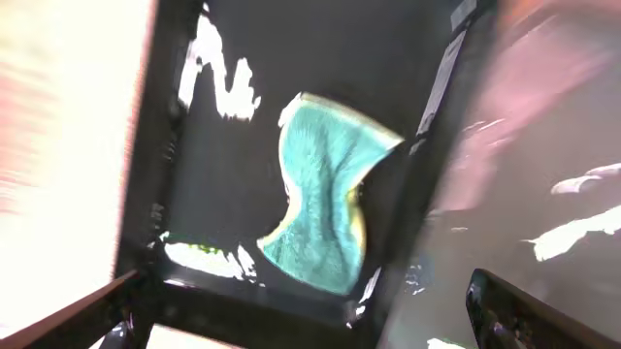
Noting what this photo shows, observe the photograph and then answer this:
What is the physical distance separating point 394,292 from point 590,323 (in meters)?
0.158

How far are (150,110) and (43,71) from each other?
0.332ft

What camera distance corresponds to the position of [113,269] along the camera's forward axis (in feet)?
0.681

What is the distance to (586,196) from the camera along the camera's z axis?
8.80 inches

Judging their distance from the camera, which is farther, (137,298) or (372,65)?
(372,65)

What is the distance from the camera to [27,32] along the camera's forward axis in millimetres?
222

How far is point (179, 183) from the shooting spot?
236mm

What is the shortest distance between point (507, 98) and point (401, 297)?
16.5 centimetres

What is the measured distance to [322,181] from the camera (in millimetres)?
203

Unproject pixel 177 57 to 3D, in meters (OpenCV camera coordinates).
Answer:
(-0.089, -0.079, 0.209)

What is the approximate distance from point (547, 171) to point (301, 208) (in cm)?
17.7

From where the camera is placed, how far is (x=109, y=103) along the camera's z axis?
229 mm

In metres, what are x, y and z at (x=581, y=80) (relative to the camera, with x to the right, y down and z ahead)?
(0.182, -0.064, 0.209)

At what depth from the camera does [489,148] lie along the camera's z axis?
221mm

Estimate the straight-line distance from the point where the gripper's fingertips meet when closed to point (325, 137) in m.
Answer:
0.116

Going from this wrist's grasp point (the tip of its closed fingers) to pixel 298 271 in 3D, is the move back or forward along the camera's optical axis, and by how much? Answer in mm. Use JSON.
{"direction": "forward", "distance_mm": 119}

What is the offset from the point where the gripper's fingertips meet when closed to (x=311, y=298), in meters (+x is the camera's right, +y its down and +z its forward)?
(0.002, 0.063, 0.153)

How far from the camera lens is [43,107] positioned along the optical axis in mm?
232

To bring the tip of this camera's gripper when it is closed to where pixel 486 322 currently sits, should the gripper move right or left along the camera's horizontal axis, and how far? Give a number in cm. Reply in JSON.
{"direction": "right", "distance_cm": 4.9}

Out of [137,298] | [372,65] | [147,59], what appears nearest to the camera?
[137,298]

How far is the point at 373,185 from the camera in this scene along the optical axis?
0.229 meters

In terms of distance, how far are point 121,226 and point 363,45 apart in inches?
7.85

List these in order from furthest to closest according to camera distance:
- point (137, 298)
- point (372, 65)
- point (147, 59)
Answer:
point (372, 65) > point (147, 59) > point (137, 298)

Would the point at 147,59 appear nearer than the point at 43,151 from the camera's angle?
Yes

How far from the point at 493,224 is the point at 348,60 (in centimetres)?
15.9

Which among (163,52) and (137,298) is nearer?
(137,298)

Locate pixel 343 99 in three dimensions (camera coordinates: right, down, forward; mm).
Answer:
(22, -53, 219)
